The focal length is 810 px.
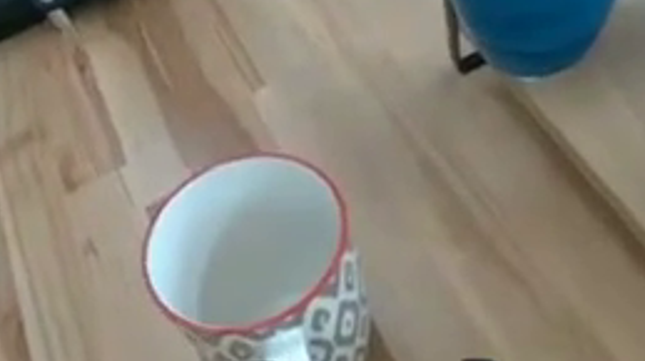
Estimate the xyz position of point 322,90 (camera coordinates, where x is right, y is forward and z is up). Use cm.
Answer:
(0.0, 50.7, 5.4)

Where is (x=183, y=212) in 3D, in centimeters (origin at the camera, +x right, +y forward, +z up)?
(-5.9, 34.0, -1.4)

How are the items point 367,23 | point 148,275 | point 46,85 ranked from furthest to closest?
point 46,85
point 367,23
point 148,275

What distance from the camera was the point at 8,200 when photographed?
51.2cm

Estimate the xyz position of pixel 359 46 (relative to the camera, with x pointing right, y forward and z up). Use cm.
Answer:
(2.3, 52.3, 8.4)

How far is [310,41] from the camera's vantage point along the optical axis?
0.537 meters

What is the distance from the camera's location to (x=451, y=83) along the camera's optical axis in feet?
1.594

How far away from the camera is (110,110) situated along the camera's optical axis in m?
0.541

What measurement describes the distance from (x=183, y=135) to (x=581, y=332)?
0.879ft

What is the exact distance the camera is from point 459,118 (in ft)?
1.538

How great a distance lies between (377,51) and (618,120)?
175mm

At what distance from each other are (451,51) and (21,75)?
1.017 feet

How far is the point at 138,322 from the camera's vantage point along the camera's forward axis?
43.2 cm

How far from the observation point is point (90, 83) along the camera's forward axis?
1.845 feet

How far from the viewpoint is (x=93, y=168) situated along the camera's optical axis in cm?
51.2

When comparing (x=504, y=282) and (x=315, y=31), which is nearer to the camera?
(x=504, y=282)

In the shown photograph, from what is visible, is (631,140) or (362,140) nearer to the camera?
(631,140)

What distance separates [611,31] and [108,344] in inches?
12.11

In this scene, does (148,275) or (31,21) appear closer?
(148,275)

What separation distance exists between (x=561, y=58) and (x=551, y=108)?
0.078 feet

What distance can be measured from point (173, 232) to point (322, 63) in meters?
0.217

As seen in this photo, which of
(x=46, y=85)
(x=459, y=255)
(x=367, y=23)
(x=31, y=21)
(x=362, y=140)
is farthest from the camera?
(x=31, y=21)

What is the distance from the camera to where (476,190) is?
43.5 centimetres
